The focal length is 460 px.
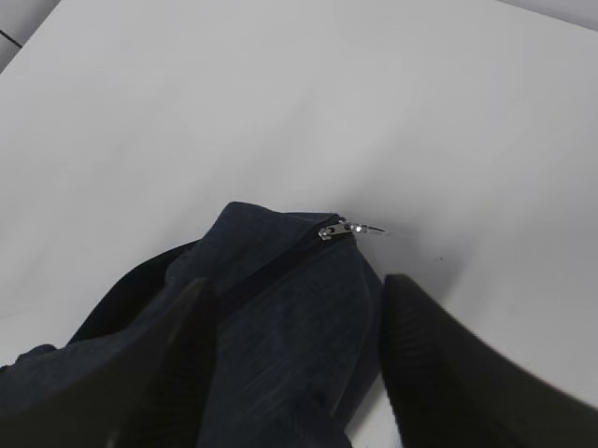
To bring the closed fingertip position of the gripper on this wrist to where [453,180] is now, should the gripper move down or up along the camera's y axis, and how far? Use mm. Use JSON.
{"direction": "up", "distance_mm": 47}

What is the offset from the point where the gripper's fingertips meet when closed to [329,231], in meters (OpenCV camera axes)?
(0.016, -0.012, 0.126)

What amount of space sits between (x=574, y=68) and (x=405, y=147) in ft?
0.484

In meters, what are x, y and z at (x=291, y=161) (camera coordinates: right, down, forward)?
(-0.010, -0.044, 0.437)

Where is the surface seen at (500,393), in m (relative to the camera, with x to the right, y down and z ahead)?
(0.030, 0.028, 0.069)

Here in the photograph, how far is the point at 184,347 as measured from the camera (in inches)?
3.56

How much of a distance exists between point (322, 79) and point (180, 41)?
19.5 cm

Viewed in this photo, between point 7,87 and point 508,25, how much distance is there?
61.2 cm

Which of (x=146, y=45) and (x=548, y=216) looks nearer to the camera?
(x=548, y=216)

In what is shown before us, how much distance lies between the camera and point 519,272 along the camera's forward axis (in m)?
0.342

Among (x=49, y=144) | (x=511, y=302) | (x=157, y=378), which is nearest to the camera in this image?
(x=157, y=378)

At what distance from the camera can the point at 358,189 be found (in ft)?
1.328

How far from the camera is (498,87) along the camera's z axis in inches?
15.52

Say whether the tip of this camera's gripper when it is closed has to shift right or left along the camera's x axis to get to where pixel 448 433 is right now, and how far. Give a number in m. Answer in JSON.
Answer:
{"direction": "right", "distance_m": 0.025}

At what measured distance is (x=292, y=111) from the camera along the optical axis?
17.92 inches

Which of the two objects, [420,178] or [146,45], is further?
[146,45]

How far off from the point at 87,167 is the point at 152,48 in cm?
16.2

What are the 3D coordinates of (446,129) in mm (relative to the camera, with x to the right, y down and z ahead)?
(125, -67, 397)

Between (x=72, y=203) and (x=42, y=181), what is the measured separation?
0.059m

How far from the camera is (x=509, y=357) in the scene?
326 mm

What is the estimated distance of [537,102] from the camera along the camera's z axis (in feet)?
1.245

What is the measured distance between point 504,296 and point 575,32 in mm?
233

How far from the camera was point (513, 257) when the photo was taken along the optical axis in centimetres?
34.7

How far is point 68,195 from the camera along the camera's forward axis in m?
0.516

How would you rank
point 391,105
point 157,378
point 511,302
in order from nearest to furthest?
point 157,378, point 511,302, point 391,105

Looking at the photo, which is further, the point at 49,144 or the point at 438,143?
the point at 49,144

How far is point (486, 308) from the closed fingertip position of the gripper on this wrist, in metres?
0.265
